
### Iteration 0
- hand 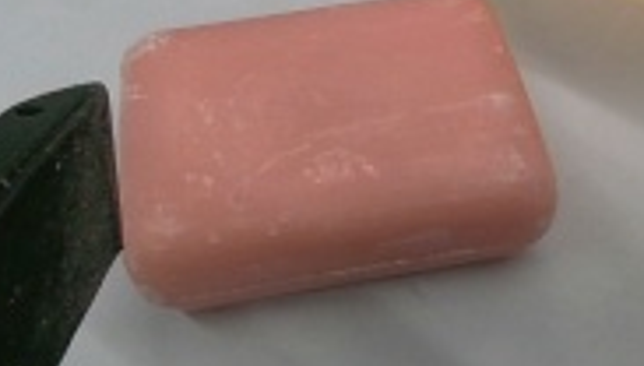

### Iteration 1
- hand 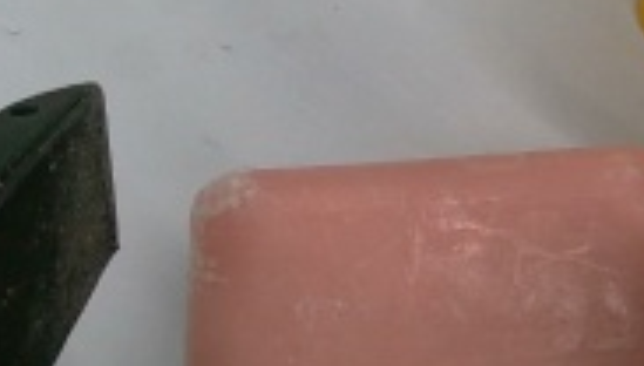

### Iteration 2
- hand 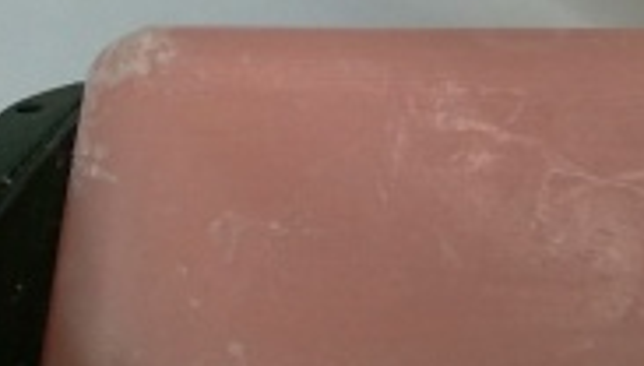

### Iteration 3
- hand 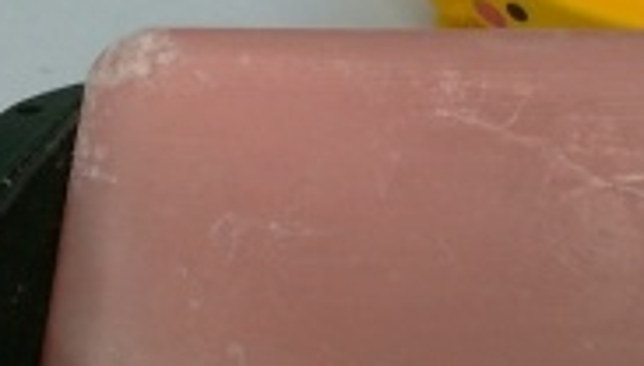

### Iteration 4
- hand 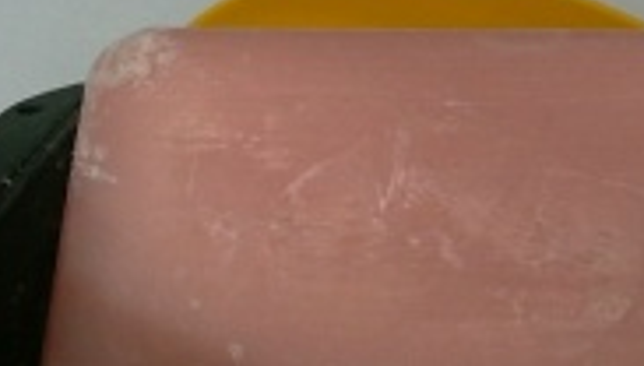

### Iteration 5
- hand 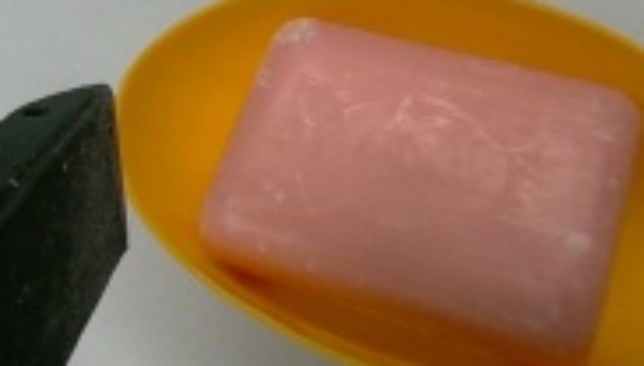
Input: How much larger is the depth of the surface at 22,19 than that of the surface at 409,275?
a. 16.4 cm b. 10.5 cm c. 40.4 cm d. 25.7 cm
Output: b. 10.5 cm
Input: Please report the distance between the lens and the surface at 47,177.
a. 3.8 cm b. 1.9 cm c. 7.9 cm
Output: c. 7.9 cm
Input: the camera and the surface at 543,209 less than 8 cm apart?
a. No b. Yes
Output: a. No
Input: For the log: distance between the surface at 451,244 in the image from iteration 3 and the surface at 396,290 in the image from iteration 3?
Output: 0.6 cm
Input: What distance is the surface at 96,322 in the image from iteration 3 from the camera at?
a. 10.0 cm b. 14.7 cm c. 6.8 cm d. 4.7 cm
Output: c. 6.8 cm
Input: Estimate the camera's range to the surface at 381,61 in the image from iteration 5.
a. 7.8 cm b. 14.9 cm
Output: b. 14.9 cm
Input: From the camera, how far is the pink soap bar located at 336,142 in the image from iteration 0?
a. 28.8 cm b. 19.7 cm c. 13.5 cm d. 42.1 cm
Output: c. 13.5 cm
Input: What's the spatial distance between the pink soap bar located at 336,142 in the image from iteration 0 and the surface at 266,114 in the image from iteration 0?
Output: 1.4 cm
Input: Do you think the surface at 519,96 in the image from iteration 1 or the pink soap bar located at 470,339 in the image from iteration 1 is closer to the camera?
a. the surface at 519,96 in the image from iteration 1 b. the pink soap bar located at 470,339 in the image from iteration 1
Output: b. the pink soap bar located at 470,339 in the image from iteration 1
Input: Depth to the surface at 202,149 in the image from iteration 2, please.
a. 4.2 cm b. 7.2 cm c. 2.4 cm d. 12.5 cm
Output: b. 7.2 cm
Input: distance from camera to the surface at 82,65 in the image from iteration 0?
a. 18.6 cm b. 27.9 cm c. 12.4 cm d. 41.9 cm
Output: a. 18.6 cm
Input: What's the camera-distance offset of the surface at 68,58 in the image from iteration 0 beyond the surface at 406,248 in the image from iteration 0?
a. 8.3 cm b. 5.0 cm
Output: b. 5.0 cm
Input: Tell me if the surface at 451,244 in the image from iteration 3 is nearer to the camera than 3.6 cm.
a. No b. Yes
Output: a. No
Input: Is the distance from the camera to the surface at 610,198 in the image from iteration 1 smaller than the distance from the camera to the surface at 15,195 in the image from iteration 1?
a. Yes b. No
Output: b. No
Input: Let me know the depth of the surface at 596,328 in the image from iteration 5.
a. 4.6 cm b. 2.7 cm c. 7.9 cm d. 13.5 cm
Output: d. 13.5 cm
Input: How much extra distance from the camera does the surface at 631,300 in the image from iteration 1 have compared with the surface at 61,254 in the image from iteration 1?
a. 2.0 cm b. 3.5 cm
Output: a. 2.0 cm
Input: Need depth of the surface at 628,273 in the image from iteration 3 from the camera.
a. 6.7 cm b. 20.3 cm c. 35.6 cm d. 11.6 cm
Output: a. 6.7 cm
